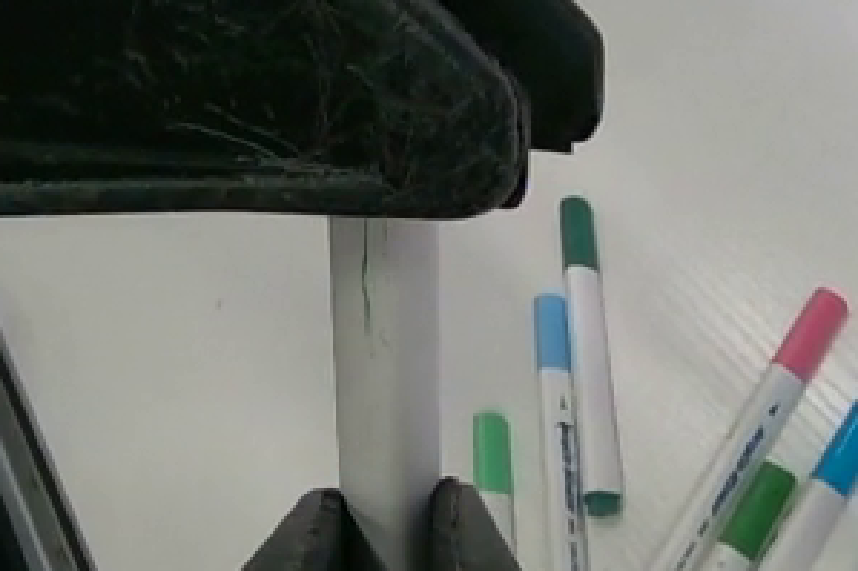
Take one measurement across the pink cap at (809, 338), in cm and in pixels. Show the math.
Actual size ≈ 3.0 cm
Opposite edges: (789, 372), (837, 294)
Apparent size = √((837 - 789)² + (372 - 294)²) = 92 px
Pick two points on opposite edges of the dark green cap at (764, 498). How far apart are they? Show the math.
Actual size ≈ 2.9 cm
Opposite edges: (738, 549), (781, 469)
Apparent size = √((781 - 738)² + (549 - 469)²) = 91 px
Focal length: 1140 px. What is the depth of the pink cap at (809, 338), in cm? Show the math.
Distance = focal length × actual size / apparent size = 1140 × 3.0 / 92 = 37.2 cm
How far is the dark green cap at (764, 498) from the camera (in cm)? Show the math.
Distance = focal length × actual size / apparent size = 1140 × 2.9 / 91 = 36.3 cm
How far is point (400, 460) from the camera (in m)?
0.135
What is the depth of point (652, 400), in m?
0.389
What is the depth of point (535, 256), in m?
0.431
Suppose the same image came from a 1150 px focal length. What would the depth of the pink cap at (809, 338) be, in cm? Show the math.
Distance = focal length × actual size / apparent size = 1150 × 3.0 / 92 = 37.5 cm
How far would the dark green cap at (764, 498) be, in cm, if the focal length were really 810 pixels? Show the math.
Distance = focal length × actual size / apparent size = 810 × 2.9 / 91 = 25.8 cm
